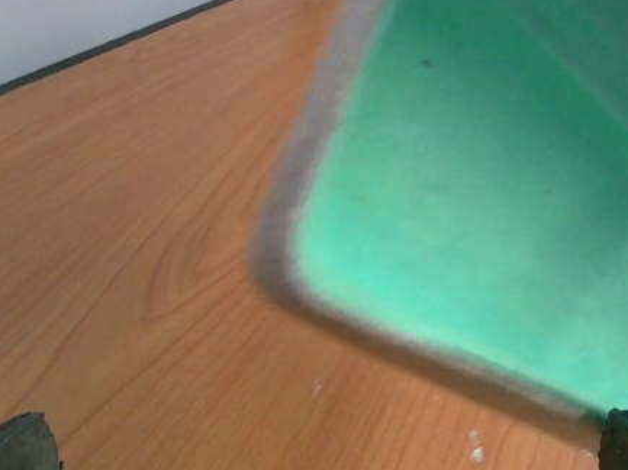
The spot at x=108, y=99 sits 0.408 metres from the camera.
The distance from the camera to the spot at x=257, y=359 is 0.273 metres.
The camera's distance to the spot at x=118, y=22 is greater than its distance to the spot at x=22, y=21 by 0.088 metres.
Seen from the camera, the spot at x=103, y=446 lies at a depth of 0.227 metres.
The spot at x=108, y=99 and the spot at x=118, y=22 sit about 0.136 metres from each other.
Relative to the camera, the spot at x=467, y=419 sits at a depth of 0.272 metres.
